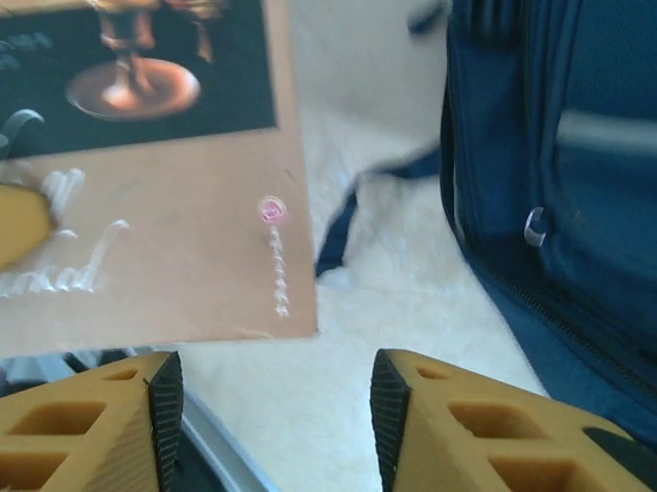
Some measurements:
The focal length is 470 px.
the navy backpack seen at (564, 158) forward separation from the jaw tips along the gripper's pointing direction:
111 millimetres.
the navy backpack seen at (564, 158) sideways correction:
Right 116 millimetres.
